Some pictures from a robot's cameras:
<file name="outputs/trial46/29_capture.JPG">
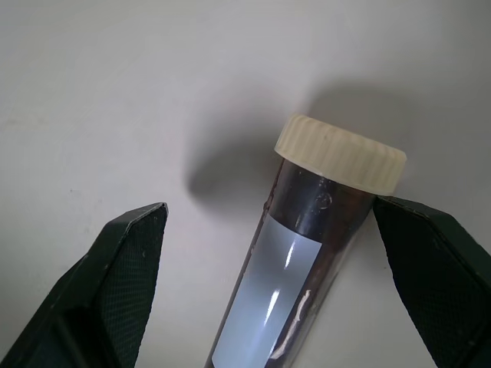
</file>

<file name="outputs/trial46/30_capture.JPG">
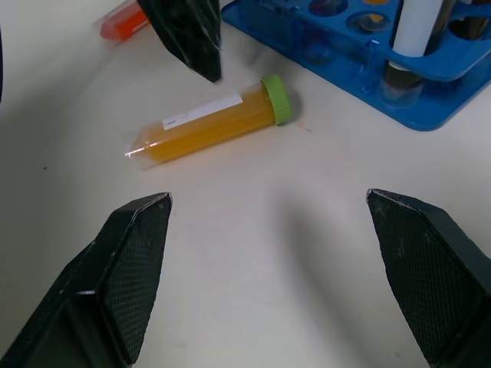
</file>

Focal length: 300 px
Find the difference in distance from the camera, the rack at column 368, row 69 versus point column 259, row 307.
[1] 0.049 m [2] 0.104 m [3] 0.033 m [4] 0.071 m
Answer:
[1] 0.049 m
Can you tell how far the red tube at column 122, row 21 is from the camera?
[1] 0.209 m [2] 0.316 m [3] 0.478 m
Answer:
[2] 0.316 m
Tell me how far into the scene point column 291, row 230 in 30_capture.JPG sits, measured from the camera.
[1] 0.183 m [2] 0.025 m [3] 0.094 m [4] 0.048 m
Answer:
[1] 0.183 m
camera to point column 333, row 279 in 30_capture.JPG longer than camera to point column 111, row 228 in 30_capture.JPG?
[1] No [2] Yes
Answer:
[2] Yes
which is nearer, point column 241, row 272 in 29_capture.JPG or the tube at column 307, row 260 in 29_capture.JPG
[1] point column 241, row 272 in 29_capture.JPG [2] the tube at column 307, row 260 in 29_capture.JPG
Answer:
[2] the tube at column 307, row 260 in 29_capture.JPG
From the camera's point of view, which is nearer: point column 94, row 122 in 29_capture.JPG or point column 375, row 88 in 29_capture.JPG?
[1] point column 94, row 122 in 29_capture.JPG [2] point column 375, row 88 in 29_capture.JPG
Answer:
[2] point column 375, row 88 in 29_capture.JPG
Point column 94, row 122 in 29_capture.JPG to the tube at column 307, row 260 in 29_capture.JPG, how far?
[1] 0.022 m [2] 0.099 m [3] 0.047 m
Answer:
[2] 0.099 m
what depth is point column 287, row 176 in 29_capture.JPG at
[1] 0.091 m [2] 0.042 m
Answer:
[1] 0.091 m
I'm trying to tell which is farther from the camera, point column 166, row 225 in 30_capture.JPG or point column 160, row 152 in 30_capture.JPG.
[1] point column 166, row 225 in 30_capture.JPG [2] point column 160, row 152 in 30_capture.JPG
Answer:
[2] point column 160, row 152 in 30_capture.JPG
